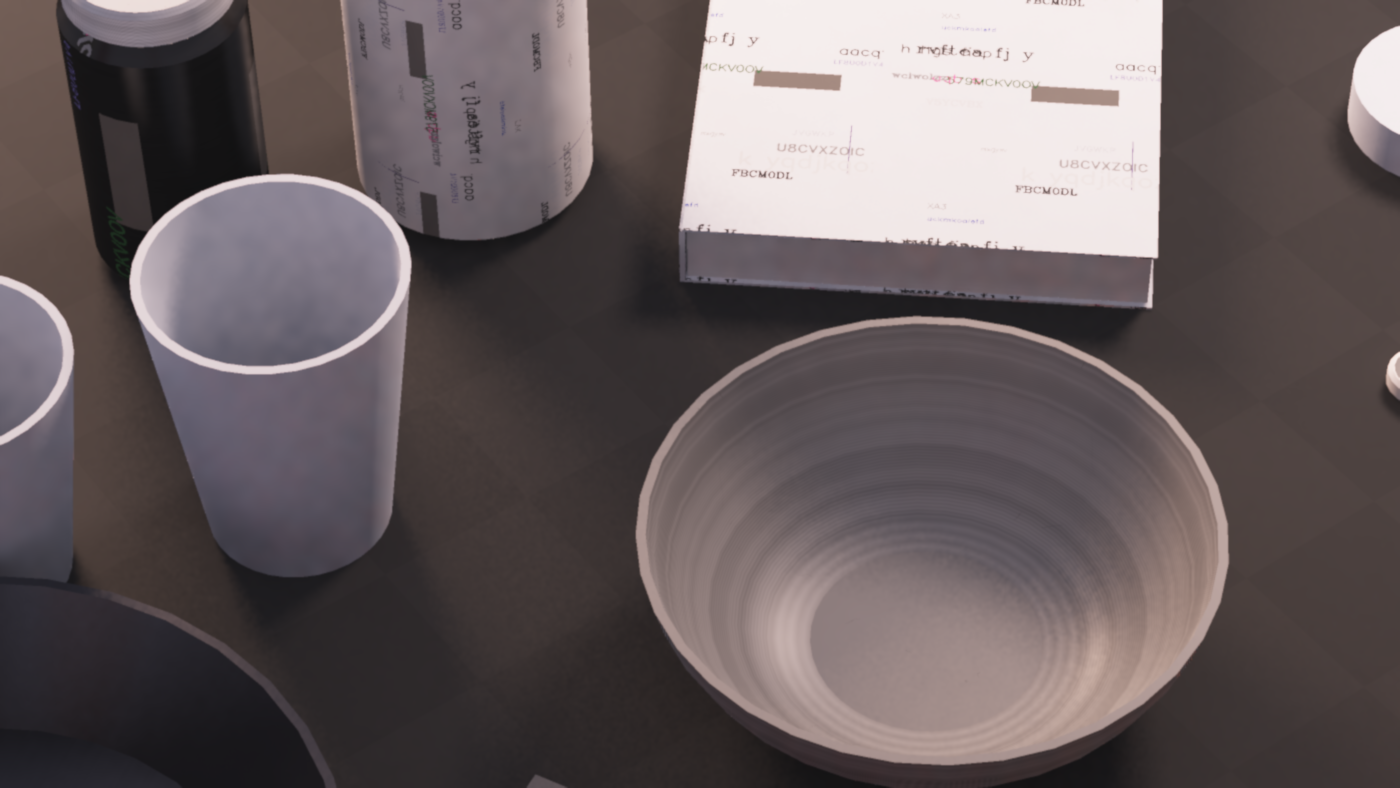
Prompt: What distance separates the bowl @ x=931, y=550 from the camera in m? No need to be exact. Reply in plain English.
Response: Somewhere near 1.3 meters.

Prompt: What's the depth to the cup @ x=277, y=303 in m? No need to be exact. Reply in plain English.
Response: Estimated at 1.3 meters.

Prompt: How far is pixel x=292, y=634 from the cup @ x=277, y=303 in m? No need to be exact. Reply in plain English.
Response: Around 0.1 meters.

